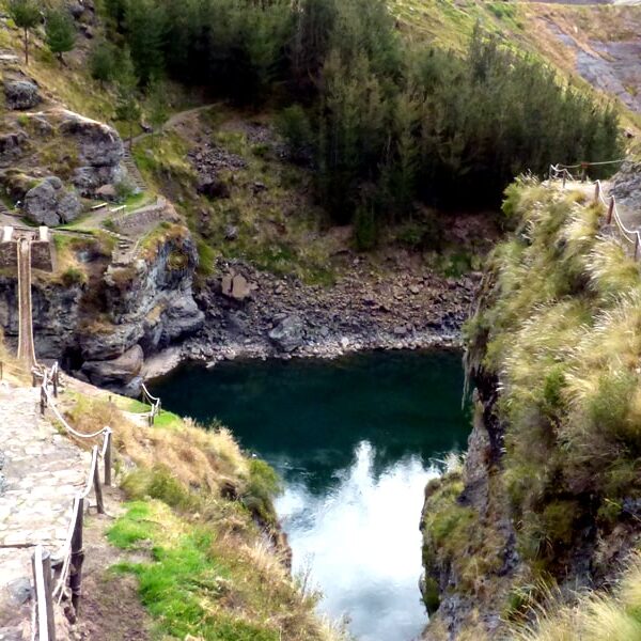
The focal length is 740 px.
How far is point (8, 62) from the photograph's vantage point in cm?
4375

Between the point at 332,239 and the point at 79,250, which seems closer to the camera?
the point at 79,250

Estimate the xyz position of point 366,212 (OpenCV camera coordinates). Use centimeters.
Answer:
(337, -786, 5375)

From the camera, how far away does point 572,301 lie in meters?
13.1

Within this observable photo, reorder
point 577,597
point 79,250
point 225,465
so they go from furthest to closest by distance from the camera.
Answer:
point 79,250, point 225,465, point 577,597

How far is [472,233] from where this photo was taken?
55062 millimetres

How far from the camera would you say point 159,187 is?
50.5m

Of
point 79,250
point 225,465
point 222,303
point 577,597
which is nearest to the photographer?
point 577,597

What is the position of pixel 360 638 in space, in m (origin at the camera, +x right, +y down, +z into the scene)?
(1.25, 9.95, 23.20)

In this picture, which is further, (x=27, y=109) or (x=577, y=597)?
(x=27, y=109)

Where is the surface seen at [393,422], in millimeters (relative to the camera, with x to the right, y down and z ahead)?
(4037, 5629, 40906)

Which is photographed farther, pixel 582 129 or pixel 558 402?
pixel 582 129

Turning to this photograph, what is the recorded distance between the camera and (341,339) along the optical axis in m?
49.1

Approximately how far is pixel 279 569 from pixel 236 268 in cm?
3911

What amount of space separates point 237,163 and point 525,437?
46.3 meters

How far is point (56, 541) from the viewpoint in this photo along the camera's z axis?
10.3m

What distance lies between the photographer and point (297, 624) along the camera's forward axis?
1121cm

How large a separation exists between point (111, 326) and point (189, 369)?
6.88m

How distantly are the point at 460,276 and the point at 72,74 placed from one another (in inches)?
1189

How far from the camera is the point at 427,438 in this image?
3875 centimetres

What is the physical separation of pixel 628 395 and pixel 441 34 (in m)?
71.4

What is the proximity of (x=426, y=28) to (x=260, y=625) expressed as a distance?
7136 cm

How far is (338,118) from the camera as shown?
173 feet
